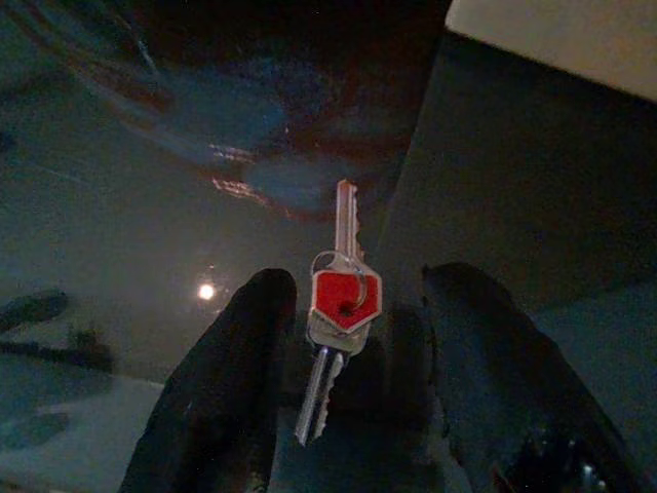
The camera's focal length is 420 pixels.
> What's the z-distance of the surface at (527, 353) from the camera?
About 2.7 inches.
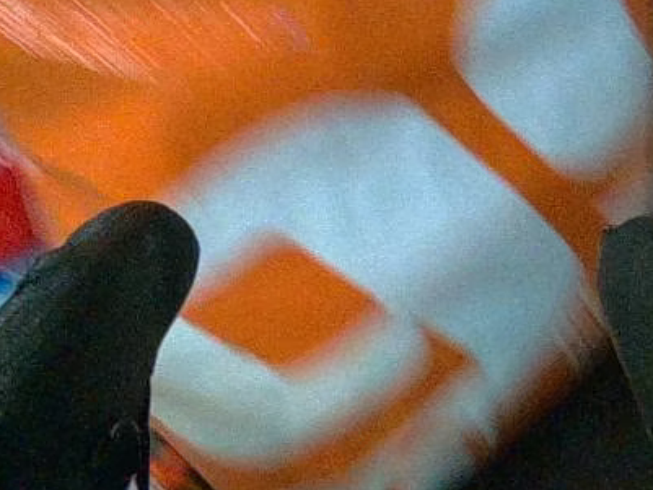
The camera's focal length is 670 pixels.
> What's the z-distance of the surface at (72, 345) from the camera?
About 2.7 inches.
